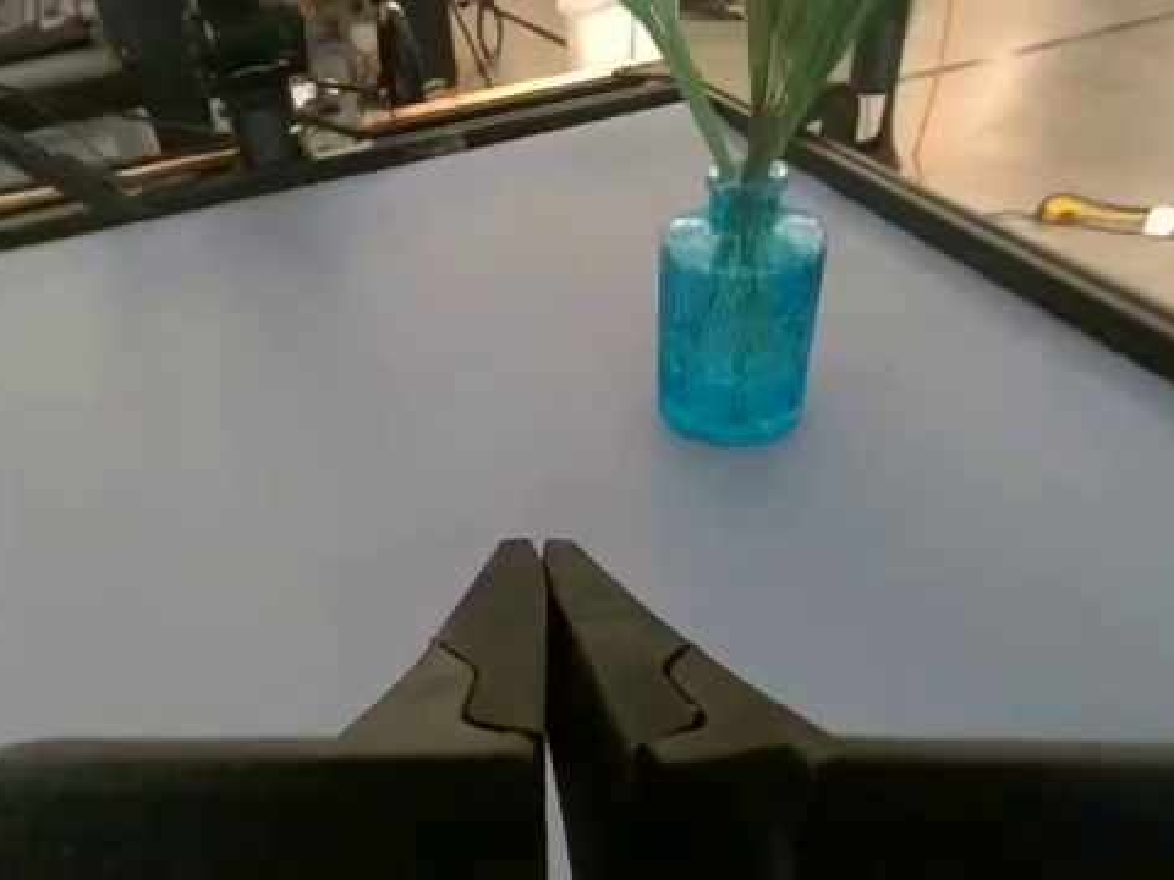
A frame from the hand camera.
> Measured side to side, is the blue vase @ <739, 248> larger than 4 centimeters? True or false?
True
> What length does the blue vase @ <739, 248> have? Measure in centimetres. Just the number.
11.1
